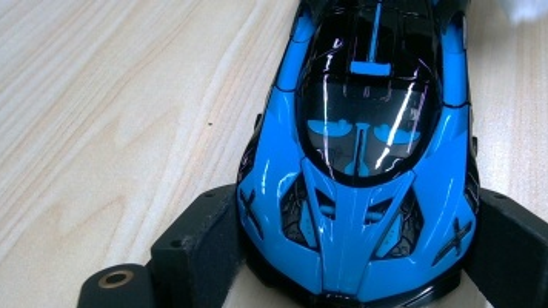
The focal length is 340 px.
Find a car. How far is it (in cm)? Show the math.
Position in the image: (357, 177)
Edge pixels: (240, 159), (474, 159)
Apparent span = 474 − 240 = 234 px
True span ≈ 6.0 cm
Distance from the camera = focal length × true span / apparent span = 340 × 6.0 / 234 = 8.7 cm
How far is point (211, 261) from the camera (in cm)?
7.2
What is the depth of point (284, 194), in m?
0.09
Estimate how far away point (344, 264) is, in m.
0.09
